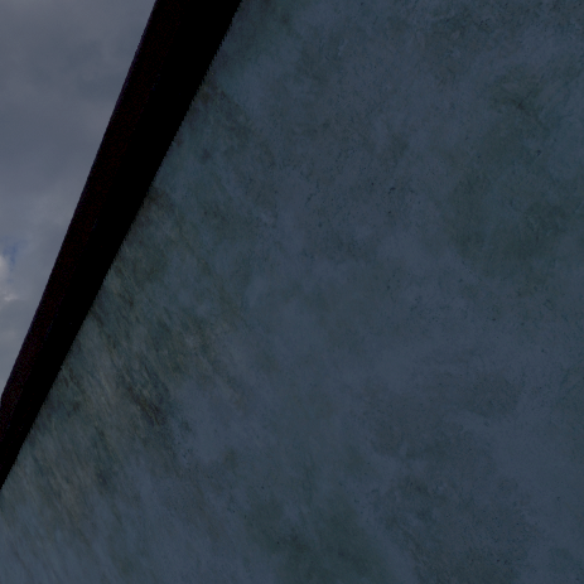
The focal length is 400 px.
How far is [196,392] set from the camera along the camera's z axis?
1642 mm

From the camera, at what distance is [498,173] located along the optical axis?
0.96 meters

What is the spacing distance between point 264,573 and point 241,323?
994 mm

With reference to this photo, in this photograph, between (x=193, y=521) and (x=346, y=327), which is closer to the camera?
(x=346, y=327)

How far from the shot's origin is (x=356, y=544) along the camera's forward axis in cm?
124

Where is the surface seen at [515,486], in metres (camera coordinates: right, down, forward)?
(0.56, 0.49, 0.97)

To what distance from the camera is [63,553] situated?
8.44 feet

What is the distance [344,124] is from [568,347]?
804 mm

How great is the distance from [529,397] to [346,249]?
2.00ft

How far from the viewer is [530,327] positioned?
36.9 inches

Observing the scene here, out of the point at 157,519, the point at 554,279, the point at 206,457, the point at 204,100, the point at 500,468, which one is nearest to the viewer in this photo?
the point at 554,279

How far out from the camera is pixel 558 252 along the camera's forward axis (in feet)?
2.95

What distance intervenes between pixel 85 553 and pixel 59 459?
0.60m

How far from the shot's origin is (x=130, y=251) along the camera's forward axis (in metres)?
1.82

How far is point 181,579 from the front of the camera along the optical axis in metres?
1.82

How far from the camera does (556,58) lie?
0.89 metres

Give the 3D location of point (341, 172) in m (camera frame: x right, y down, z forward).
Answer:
(0.14, -0.34, 1.19)

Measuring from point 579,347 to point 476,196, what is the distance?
413 millimetres

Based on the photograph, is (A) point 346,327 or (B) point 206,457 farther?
(B) point 206,457

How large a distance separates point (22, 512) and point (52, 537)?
1.61 ft

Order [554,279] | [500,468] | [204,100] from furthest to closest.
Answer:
[204,100] → [500,468] → [554,279]

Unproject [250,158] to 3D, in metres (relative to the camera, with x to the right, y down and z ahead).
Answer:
(-0.14, -0.44, 1.38)

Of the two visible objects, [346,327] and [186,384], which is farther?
[186,384]
